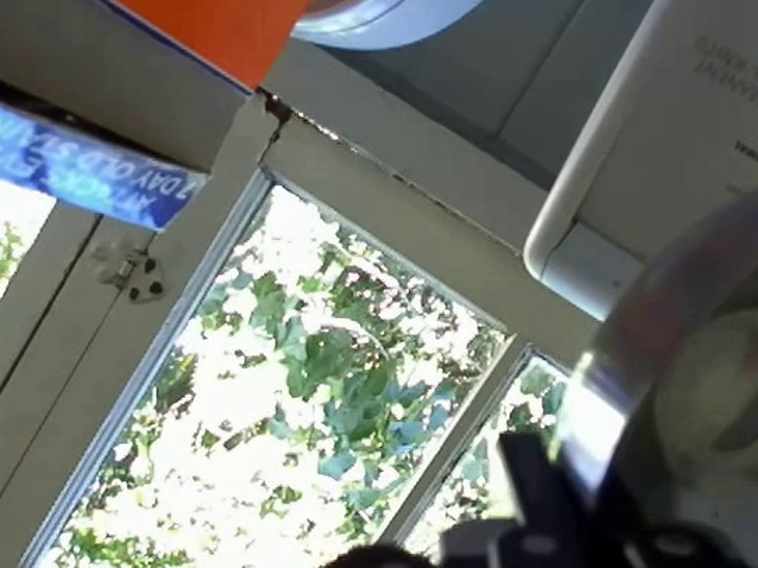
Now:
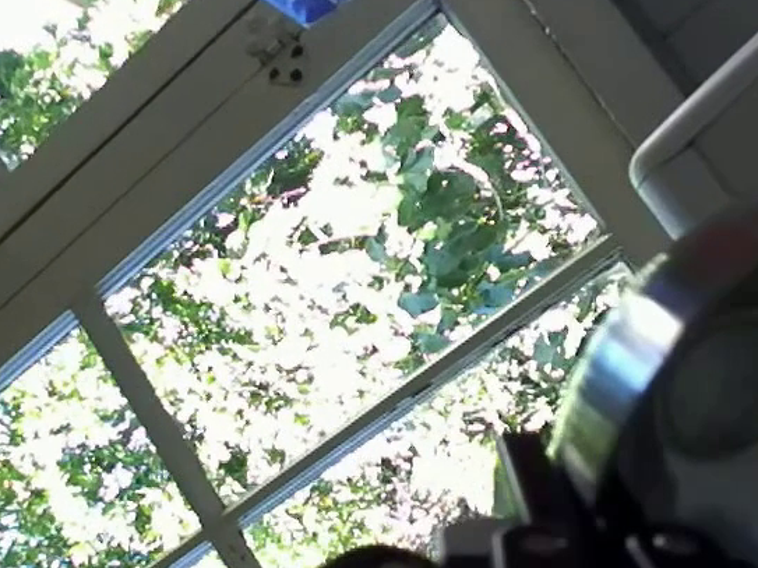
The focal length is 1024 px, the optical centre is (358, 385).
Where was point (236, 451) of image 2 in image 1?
out of view
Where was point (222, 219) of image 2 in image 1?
[120, 451]
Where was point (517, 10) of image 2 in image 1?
[345, 156]
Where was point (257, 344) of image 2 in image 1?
[194, 560]
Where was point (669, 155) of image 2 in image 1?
[559, 237]
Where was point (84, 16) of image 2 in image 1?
out of view
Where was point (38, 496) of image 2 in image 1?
out of view
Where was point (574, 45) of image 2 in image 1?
[414, 171]
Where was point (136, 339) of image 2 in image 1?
out of view
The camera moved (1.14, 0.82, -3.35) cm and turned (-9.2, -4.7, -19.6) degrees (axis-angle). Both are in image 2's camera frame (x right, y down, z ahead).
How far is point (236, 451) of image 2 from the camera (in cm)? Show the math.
In image 1: out of view, so can't triangulate
Depth ~ 88.7 cm
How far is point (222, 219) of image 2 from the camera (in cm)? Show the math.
In image 1: (120, 451)
Lens distortion: small
With the camera's turn undone = (120, 451) rotated by (9.2, 4.7, 19.6) degrees = (224, 220)
Parallax in x = 224 - 222 = 2 px, too small to triangulate
Depth ~ 86.8 cm
